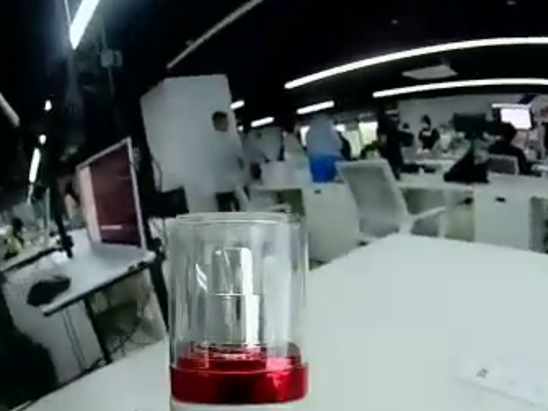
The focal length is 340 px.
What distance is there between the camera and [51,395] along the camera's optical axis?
0.41 meters

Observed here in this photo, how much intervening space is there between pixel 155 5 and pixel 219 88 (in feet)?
6.82

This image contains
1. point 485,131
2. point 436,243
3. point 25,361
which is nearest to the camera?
point 436,243

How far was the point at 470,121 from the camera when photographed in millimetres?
4293

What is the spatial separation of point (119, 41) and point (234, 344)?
4.15 metres

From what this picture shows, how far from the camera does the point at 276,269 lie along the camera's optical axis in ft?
0.28

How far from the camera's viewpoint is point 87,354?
1.53 meters

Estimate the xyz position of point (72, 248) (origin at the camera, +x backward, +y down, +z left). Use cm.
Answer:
(-141.0, 15.9, 93.3)

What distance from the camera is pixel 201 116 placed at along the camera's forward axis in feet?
15.60

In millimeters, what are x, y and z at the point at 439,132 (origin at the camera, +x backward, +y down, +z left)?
(-4619, -1184, -2403)

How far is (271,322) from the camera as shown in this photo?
81 mm

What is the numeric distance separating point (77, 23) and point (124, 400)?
285.9 cm

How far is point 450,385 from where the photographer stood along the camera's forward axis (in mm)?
334

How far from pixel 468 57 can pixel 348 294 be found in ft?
16.28

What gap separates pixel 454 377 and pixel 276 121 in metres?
5.25

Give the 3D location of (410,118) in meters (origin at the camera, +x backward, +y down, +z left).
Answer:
(-4.851, -1.404, -2.033)

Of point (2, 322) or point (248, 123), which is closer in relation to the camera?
point (2, 322)

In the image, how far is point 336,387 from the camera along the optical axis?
0.37 m

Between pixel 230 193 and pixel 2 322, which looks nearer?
pixel 2 322

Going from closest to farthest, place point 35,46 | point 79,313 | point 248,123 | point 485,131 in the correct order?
point 79,313 < point 35,46 < point 485,131 < point 248,123

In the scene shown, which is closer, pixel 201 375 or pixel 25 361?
pixel 201 375

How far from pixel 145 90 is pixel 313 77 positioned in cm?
255.8

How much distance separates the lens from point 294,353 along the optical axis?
0.08 m
